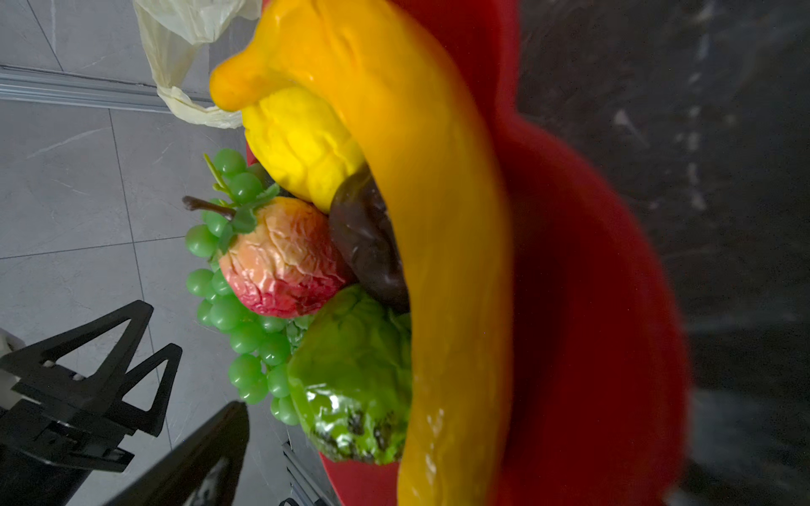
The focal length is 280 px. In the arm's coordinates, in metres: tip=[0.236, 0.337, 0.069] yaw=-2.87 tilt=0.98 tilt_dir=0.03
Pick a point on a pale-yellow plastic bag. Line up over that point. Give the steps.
Pale-yellow plastic bag: at (178, 25)
Where the gripper would land: (490, 353)
Offset right in the image ~ -0.205 m
Offset up in the image ~ 0.164 m
Image right, in the arm's axes = (cos(yaw), sin(yaw)) = (cos(-2.87), sin(-2.87)) = (-0.963, -0.268)
Image up, in the arm's axes = (-sin(yaw), cos(yaw)) = (0.268, -0.963)
Move = offset right * image right + offset up * image up = -0.205 * (-0.963, -0.268) + 0.164 * (0.268, -0.963) = (0.241, -0.103) m
New position = tip + move = (0.236, 0.337) + (0.241, -0.103) = (0.477, 0.234) m
Length of the move = sqrt(0.241**2 + (-0.103)**2) = 0.262 m
Lined up to begin with (within 0.02 m)? 0.262 >= 0.02, so no
